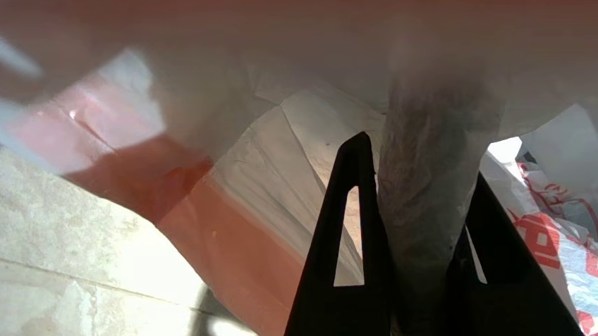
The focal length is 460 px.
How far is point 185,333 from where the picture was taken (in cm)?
44.0

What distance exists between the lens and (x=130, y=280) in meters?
0.427

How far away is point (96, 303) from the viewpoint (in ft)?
1.427

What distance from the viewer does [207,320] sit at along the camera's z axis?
1.433 feet

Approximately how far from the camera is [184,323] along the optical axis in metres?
0.438

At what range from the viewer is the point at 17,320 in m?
0.441

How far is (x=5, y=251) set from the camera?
41.4 centimetres

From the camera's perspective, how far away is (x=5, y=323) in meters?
0.441

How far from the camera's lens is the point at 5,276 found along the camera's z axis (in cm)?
42.4
